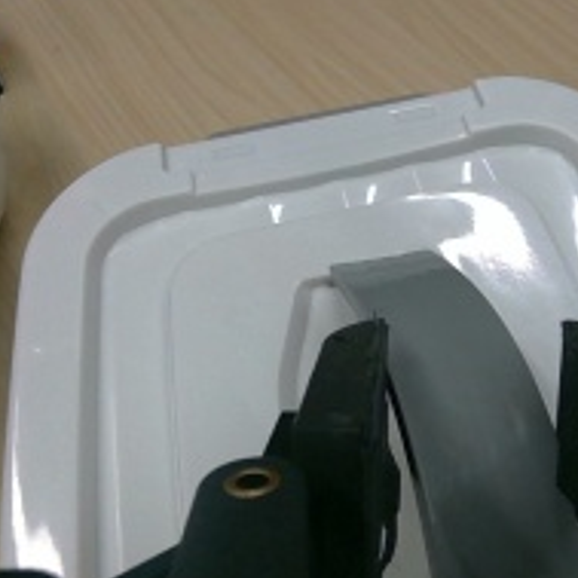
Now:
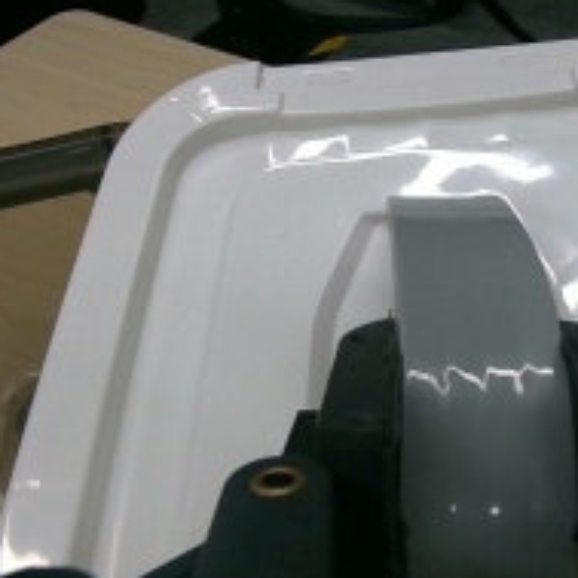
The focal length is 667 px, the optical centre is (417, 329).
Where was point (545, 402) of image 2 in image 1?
moved
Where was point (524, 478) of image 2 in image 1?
moved
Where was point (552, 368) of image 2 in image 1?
moved
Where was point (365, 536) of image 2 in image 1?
on the gripper
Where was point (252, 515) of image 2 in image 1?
on the gripper
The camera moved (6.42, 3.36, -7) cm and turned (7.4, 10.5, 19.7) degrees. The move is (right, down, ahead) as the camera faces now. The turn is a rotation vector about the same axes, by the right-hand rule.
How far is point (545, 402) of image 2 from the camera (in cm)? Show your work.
Same point in image 1: it moved, so can't triangulate
Depth by eye ≈ 8.8 cm
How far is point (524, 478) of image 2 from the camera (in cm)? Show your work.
Same point in image 1: it moved, so can't triangulate
Depth by eye ≈ 8.5 cm
